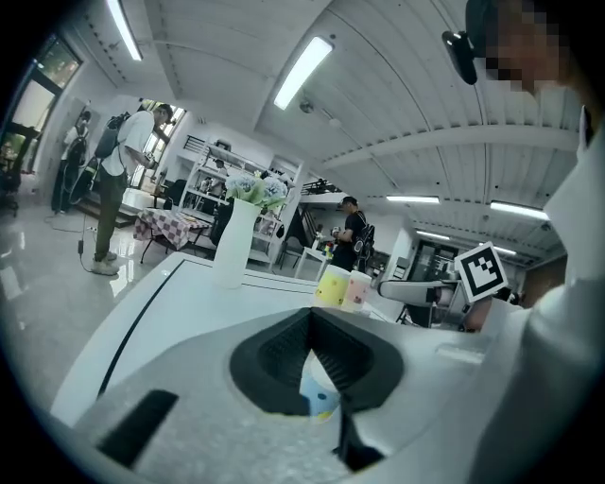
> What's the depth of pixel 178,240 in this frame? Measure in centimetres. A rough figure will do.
115
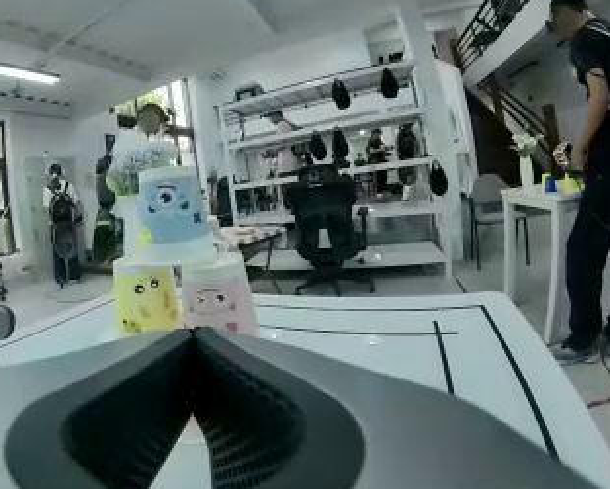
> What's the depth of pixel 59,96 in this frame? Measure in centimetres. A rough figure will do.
322
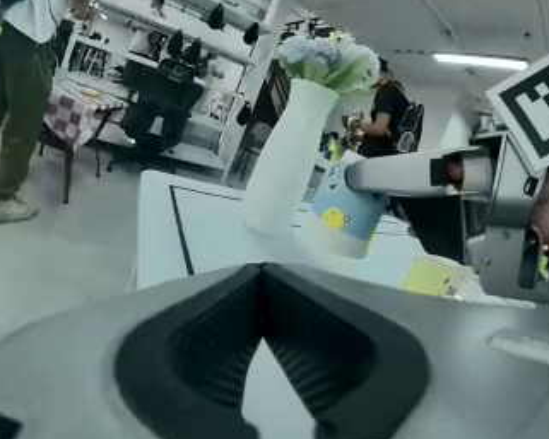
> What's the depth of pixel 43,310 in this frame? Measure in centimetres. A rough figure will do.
81
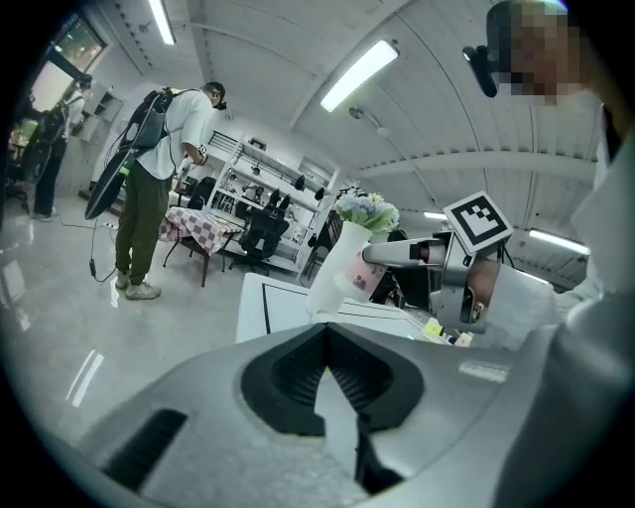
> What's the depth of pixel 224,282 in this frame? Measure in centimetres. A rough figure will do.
161
